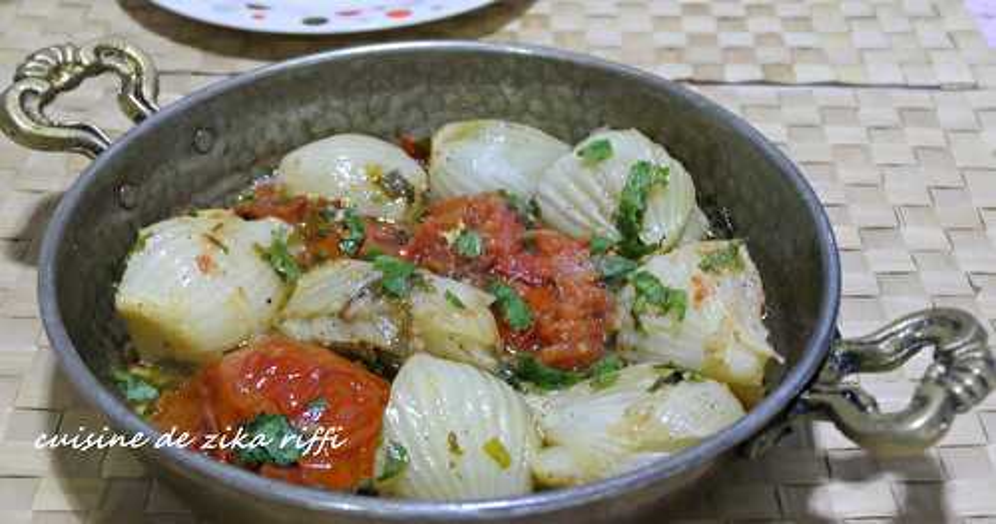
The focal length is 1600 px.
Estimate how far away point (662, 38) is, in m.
0.65
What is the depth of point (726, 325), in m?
0.44
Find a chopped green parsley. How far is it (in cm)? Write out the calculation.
Position in the image: (636, 206)
Endpoints: (624, 256), (648, 162)
Apparent size = √((648 − 624)² + (256 − 162)²) = 97 px
Actual size ≈ 2.9 cm
Distance = focal length × actual size ÷ apparent size = 1600 × 2.9 ÷ 97 = 47.8 cm
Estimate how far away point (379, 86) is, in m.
0.53
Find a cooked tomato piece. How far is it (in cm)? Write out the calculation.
Position in the image: (291, 399)
Endpoints: (164, 395), (379, 425)
Apparent size = √((379 − 164)² + (425 − 395)²) = 217 px
Actual size ≈ 5.9 cm
Distance = focal length × actual size ÷ apparent size = 1600 × 5.9 ÷ 217 = 43.5 cm
